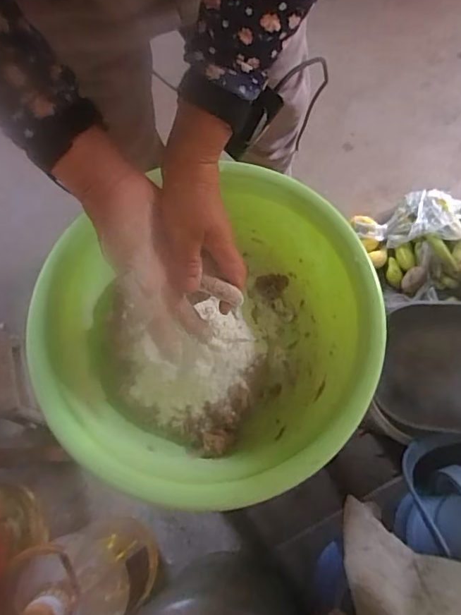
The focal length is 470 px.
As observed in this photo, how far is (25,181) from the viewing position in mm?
1125

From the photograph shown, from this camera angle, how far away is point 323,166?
1179 millimetres

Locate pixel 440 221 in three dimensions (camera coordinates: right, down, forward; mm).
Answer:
(459, -190, 989)

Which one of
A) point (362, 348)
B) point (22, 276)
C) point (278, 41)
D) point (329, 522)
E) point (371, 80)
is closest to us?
point (278, 41)

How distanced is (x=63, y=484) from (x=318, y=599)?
0.55 m

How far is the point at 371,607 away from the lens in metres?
0.56

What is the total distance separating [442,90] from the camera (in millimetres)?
1221

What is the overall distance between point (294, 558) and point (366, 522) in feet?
0.99

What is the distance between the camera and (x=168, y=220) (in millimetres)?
388

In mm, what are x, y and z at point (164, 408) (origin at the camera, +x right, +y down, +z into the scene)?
(-72, 111, 534)

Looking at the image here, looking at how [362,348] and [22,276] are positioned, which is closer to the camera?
[362,348]

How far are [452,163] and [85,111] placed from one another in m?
1.07

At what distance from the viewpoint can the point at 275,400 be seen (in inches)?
22.20

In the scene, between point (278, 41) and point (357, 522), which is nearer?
point (278, 41)

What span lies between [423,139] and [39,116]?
42.96 inches

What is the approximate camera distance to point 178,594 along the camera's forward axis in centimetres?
63.6

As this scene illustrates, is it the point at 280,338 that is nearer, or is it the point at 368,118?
the point at 280,338

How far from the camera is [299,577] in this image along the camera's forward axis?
87.3cm

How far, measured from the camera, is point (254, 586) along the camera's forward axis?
0.88m

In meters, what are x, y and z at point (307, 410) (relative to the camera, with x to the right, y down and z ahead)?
(0.088, 0.113, 0.528)

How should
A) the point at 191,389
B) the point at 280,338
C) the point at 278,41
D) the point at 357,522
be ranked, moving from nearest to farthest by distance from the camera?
the point at 278,41, the point at 191,389, the point at 280,338, the point at 357,522

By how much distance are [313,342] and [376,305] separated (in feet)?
0.43

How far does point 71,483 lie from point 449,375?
0.79m
